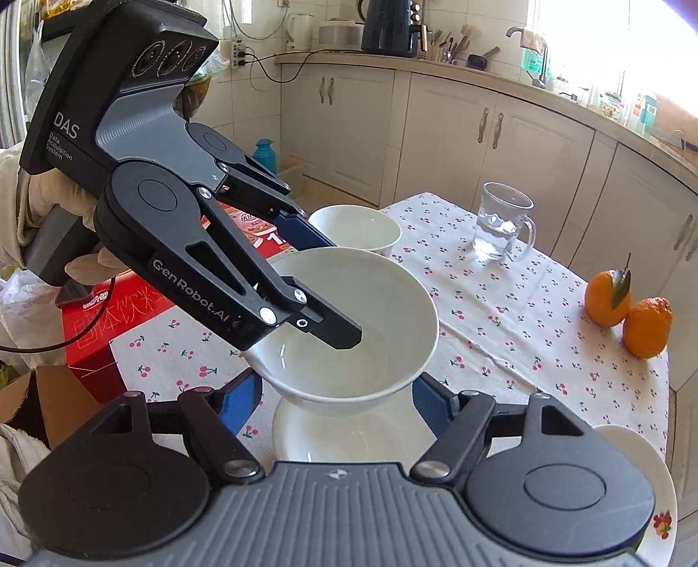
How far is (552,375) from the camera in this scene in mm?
294

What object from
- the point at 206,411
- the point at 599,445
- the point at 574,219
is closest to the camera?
the point at 599,445

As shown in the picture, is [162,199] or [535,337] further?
[535,337]

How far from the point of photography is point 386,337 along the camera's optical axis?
17.2 cm

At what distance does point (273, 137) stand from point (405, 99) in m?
0.918

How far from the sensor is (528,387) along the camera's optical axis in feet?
0.926

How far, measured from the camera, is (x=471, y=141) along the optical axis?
1.048m

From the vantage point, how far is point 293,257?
0.180 meters

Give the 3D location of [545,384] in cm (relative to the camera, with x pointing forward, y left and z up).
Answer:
(28.6, -22.1, -9.0)

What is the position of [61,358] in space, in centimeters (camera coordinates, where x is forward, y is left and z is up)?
(31.6, 37.6, -8.0)

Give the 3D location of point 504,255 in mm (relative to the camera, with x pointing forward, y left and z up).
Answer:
(451, -257, 67)

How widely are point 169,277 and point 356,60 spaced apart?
4.924 feet

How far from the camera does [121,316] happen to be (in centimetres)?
34.9

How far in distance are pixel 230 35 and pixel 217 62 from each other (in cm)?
56.4

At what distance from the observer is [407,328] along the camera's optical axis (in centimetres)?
16.5

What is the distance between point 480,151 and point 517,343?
994 millimetres

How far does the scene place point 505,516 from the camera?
0.126ft

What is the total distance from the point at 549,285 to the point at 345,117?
134.6cm

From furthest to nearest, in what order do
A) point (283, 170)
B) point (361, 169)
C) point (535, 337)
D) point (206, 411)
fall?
point (283, 170), point (361, 169), point (535, 337), point (206, 411)

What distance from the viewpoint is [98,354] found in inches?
12.10

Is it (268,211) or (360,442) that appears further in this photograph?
(360,442)

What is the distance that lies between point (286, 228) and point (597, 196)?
1122 mm

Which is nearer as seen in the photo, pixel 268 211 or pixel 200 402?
pixel 200 402
